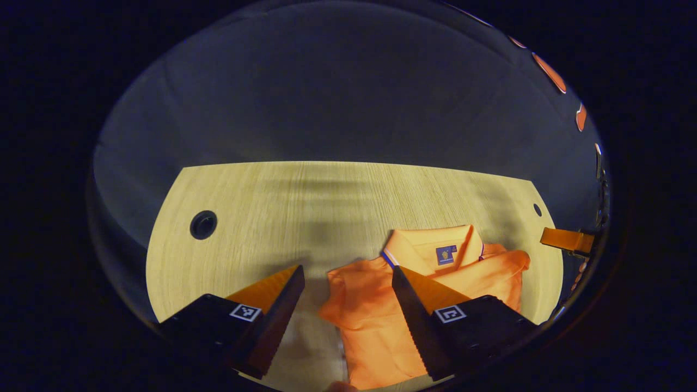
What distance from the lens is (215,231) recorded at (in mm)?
210

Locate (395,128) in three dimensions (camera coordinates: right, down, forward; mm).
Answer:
(77, -131, 253)

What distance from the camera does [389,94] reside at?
0.628 feet

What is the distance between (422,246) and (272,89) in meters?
0.324

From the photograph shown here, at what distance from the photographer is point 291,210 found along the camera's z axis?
254mm

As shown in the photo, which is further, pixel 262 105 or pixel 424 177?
pixel 424 177

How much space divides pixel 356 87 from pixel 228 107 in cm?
18.9

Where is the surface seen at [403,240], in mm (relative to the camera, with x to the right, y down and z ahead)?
(77, 63, 224)

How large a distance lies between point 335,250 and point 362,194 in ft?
0.387

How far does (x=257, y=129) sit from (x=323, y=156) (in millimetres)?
133

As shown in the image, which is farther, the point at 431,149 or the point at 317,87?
the point at 431,149

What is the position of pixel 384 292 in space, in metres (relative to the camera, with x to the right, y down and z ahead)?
(0.044, 0.125, 0.178)

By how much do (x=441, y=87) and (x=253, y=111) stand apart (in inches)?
10.85

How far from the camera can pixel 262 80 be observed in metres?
0.153

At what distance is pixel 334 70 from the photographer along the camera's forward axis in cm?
15.5

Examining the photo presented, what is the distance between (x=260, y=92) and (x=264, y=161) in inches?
6.65

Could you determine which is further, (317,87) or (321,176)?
(321,176)

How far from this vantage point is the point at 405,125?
245mm

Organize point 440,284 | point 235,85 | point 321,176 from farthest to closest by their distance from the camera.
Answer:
point 321,176 > point 235,85 > point 440,284

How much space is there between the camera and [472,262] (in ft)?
0.660

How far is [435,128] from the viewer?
24.6cm

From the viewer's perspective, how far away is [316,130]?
25.3 cm

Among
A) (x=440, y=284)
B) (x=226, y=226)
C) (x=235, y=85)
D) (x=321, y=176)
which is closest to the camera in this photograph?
(x=440, y=284)
